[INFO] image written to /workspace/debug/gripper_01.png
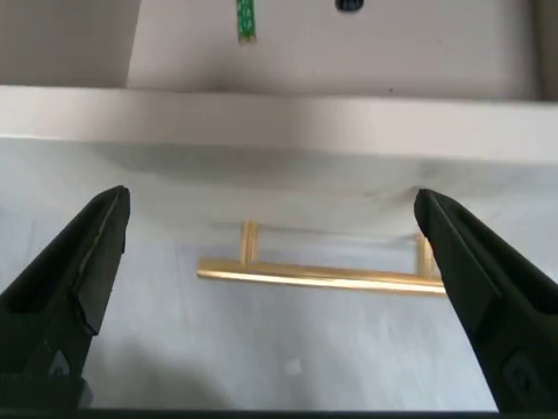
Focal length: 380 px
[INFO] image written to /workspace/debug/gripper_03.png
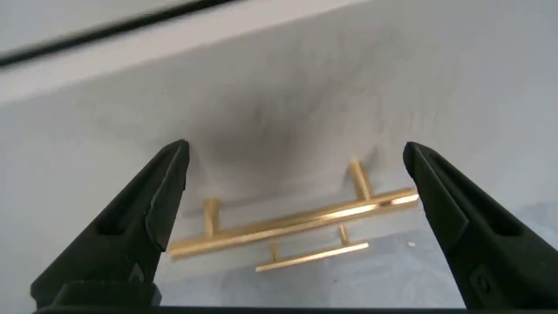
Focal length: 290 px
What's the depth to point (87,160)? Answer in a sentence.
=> Point (87,160) has a depth from the camera of 0.147 metres.
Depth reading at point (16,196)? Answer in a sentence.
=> The distance from the camera to point (16,196) comes out to 0.160 metres.
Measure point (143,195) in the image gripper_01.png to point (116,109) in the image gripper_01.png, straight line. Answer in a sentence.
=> The vector from point (143,195) in the image gripper_01.png to point (116,109) in the image gripper_01.png has a length of 0.064 metres.
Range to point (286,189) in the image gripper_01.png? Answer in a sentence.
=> The distance from the camera to point (286,189) in the image gripper_01.png comes out to 0.164 metres.
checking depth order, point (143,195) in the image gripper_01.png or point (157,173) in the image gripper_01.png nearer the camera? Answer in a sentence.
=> In the depth comparison of point (143,195) in the image gripper_01.png and point (157,173) in the image gripper_01.png, the closer one is point (157,173) in the image gripper_01.png.
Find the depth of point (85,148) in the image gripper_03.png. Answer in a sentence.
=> The depth of point (85,148) in the image gripper_03.png is 0.141 metres.
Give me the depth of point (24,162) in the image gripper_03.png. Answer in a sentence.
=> The z-distance from the camera to point (24,162) in the image gripper_03.png is 0.143 metres.
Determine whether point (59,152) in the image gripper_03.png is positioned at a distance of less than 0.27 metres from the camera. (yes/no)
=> Yes
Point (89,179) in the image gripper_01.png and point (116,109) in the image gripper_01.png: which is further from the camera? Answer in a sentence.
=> Between point (89,179) in the image gripper_01.png and point (116,109) in the image gripper_01.png, the one lying at greater depth is point (89,179) in the image gripper_01.png.
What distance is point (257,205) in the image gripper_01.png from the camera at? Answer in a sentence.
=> The camera depth at point (257,205) in the image gripper_01.png is 0.187 metres.
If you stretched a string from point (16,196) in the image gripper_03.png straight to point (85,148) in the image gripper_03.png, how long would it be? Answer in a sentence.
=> Point (16,196) in the image gripper_03.png and point (85,148) in the image gripper_03.png sit about 0.062 metres from each other.
